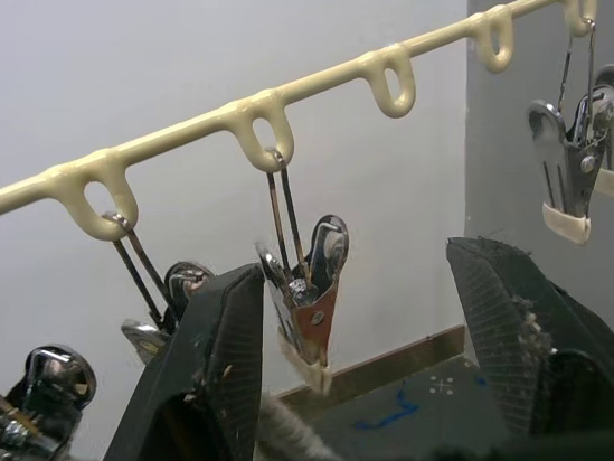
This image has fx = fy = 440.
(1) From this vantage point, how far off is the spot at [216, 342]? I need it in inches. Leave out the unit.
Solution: 2.8
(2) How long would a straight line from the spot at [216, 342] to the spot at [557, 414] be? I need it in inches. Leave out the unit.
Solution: 2.2
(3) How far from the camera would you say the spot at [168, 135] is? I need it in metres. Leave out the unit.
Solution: 0.147
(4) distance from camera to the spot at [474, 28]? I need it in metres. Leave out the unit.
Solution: 0.179
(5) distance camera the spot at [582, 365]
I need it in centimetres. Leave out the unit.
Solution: 6.2
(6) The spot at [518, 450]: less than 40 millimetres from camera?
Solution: no
